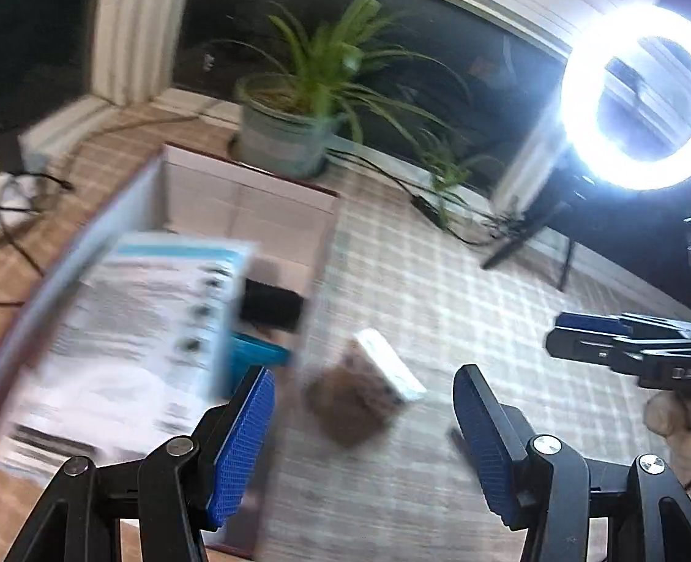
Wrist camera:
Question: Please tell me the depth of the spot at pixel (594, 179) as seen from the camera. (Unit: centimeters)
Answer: ~43.1 cm

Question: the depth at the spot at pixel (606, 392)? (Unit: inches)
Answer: ~17.0 in

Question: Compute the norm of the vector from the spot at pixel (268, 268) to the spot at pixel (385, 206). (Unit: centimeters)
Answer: ~23.5 cm

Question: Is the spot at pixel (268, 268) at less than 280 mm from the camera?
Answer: no

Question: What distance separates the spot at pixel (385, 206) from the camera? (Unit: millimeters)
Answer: ~556 mm

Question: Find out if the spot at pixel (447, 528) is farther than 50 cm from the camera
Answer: no

